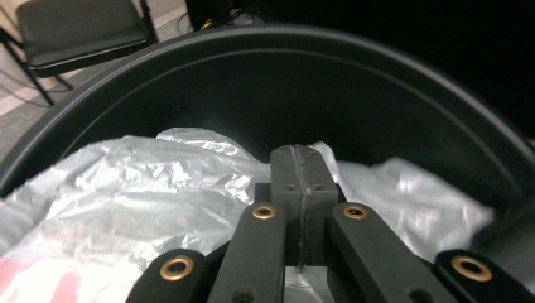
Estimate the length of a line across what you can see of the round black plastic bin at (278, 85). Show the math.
Physical size ≈ 22.6 cm
Edge pixels: (54, 107), (504, 123)
Apparent size = √((504 − 54)² + (123 − 107)²) = 450 px
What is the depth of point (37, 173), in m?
0.098
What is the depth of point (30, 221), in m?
0.091
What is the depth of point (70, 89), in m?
1.319
